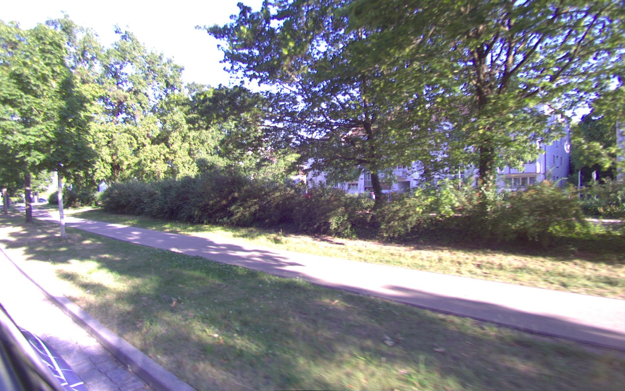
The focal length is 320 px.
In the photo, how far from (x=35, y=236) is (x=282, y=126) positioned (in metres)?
9.15

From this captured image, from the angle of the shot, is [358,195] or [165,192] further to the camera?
[165,192]

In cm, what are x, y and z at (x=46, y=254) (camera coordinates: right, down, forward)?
(-604, 136, 751)

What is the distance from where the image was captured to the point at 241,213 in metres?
12.4

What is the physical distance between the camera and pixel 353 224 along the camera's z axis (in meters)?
9.59

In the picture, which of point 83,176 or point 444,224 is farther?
point 83,176

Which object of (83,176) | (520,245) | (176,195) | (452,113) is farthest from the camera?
(83,176)

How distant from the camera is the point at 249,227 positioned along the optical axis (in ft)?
37.1

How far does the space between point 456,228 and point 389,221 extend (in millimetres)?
1623

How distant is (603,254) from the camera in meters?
5.69

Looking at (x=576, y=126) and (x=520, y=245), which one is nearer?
(x=520, y=245)

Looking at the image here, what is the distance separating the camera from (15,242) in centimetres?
968

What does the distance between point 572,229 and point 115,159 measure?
105 feet

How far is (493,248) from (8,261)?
10417mm

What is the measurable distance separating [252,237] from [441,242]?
503 cm

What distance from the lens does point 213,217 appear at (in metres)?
14.3

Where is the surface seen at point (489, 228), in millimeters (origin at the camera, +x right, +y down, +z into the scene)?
(4131, 760, 7398)

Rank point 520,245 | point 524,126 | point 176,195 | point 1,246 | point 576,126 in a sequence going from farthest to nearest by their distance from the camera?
1. point 176,195
2. point 524,126
3. point 1,246
4. point 576,126
5. point 520,245

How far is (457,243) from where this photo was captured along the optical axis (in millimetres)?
7030

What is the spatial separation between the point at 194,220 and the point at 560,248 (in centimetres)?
1313

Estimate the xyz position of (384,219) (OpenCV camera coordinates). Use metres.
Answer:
(2.21, 0.71, 9.33)

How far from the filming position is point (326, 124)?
1184cm

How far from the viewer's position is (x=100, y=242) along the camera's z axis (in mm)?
9076
